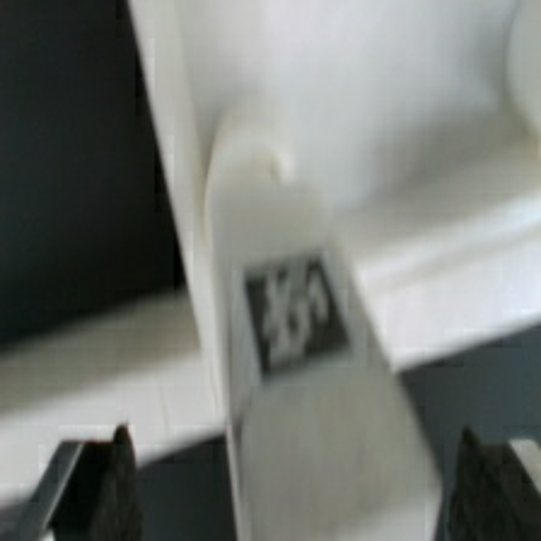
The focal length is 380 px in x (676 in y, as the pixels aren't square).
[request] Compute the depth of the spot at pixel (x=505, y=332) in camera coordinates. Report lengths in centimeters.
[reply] 18.2 centimeters
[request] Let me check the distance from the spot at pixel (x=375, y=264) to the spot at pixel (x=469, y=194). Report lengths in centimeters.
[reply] 4.1 centimeters
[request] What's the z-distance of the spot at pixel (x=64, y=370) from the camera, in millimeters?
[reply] 160 millimeters
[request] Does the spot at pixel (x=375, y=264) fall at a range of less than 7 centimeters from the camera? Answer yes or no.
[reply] no
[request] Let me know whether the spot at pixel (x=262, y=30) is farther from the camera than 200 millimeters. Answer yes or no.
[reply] no
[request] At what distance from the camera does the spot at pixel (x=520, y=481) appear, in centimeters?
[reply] 7.2 centimeters
